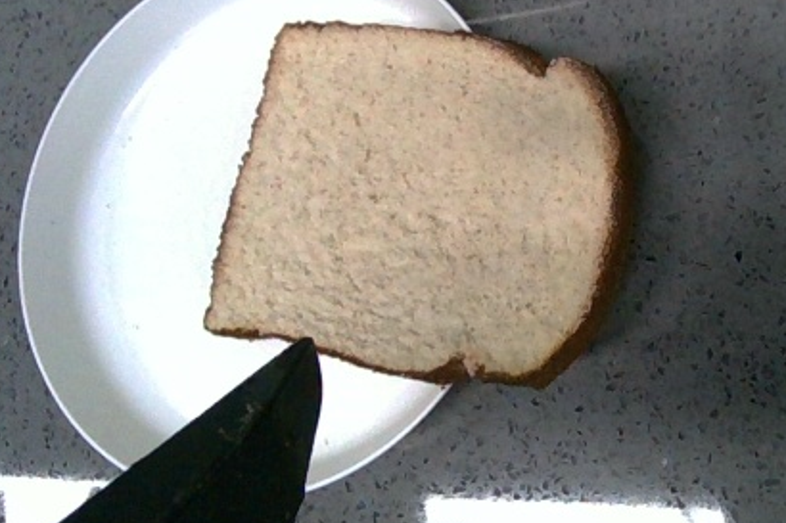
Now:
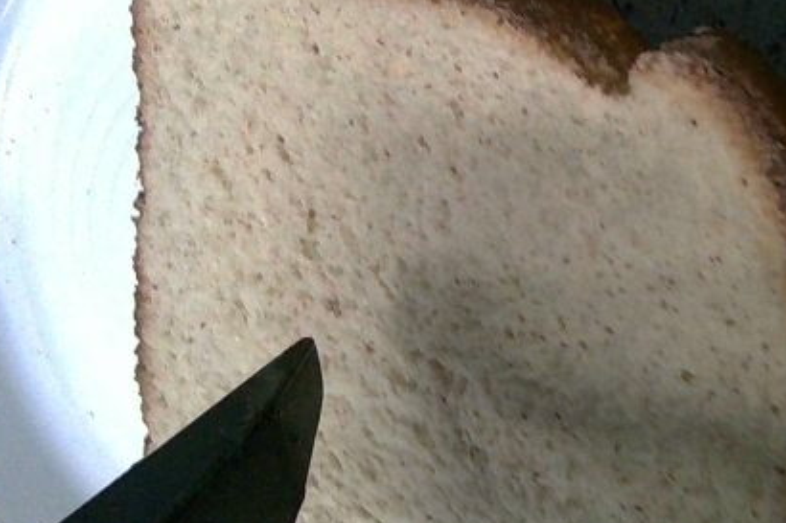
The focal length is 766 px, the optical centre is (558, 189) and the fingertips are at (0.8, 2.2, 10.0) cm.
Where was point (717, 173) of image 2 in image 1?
[579, 106]
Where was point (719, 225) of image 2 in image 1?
[578, 129]
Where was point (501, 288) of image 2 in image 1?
[474, 170]
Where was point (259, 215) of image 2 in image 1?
[333, 156]
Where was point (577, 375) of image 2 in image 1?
[508, 206]
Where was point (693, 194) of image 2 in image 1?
[568, 117]
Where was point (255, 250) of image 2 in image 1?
[326, 175]
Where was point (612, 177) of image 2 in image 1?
[534, 114]
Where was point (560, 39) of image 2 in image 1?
[518, 54]
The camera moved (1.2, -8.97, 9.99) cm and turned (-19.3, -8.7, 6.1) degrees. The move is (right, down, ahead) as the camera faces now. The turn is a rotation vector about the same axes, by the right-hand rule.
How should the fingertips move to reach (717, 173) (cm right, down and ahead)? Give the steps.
Same point in image 1: (579, 106)
Lens distortion: small
Without the rotation = (579, 106) rotated by (19.3, 8.7, -6.1) degrees = (681, -189)
Parallax in y = -189 - 173 = -362 px
Pixels from centre = -189 - 189 = -378 px
Depth = (focal length · move down - pixels from centre · move ahead) / parallax = (766 · (-8.97) - (-378) · 9.99) / (-362) = (-6871.02 - (-3776.22)) / (-362) = -3094.8 / (-362) = 8.5 cm
Right of the camera = (x - centre x) · depth / focal length = (717 - 558) · 8.5 / 766 = 1.8 cm
Down from the camera = (y - centre y) · depth / focal length = (173 - 189) · 8.5 / 766 = -0.2 cm
From the fingertips = (right, down, depth) - fingertips = (1.8, -0.2, 8.5) - (0.8, 2.2, 10.0) = (1.0, -2.4, -1.5) cm
Is that point where the fingertips would close? no
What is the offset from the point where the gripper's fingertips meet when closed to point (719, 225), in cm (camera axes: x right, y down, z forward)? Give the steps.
Same point in image 1: (578, 129)
Lens distortion: small
Without the rotation = (578, 129) rotated by (19.3, 8.7, -6.1) degrees = (682, -161)
Parallax in y = -161 - 225 = -386 px
Pixels from centre = -161 - 189 = -350 px
Depth = (focal length · move down - pixels from centre · move ahead) / parallax = (766 · (-8.97) - (-350) · 9.99) / (-386) = (-6871.02 - (-3496.5)) / (-386) = -3374.52 / (-386) = 8.7 cm
Right of the camera = (x - centre x) · depth / focal length = (719 - 558) · 8.7 / 766 = 1.8 cm
Down from the camera = (y - centre y) · depth / focal length = (225 - 189) · 8.7 / 766 = 0.4 cm
From the fingertips = (right, down, depth) - fingertips = (1.8, 0.4, 8.7) - (0.8, 2.2, 10.0) = (1.0, -1.8, -1.3) cm
Is that point where the fingertips would close? no
